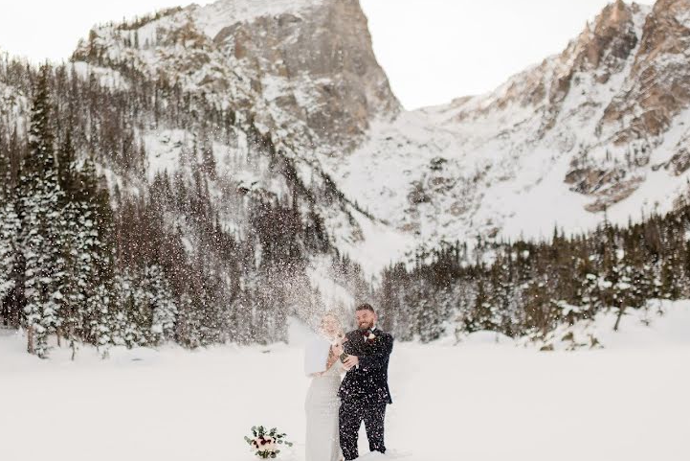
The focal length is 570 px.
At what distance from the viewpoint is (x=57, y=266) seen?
126ft

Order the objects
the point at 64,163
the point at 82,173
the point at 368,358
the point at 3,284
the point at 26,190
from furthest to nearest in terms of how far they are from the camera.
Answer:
the point at 82,173 > the point at 64,163 > the point at 26,190 > the point at 3,284 > the point at 368,358

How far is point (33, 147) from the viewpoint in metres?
45.3

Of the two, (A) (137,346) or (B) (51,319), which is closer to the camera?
(B) (51,319)

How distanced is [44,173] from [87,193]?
36.0ft

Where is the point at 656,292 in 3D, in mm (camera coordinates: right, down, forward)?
(37150, 7442, 68438)

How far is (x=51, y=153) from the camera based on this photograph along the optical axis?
4622 cm

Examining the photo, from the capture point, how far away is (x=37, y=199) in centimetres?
4072

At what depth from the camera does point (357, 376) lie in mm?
8322

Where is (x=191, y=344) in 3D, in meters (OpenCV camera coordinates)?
(-19.18, 14.25, 70.02)

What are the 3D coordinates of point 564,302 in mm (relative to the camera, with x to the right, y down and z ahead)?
(26956, 8864, 70372)

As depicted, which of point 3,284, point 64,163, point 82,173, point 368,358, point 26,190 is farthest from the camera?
point 82,173

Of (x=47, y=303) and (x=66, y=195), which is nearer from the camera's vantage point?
(x=47, y=303)

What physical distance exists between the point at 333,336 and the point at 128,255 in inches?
2782

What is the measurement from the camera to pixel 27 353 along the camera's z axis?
118 ft

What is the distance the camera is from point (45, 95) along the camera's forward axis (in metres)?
49.9

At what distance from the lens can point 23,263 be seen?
137 ft

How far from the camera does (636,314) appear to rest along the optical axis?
63.8 m

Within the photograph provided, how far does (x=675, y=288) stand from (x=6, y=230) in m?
76.3

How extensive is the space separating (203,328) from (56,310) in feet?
130

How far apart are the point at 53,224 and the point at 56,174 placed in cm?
584

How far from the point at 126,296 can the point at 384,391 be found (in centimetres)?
5385

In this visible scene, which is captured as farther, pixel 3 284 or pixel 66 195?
pixel 66 195
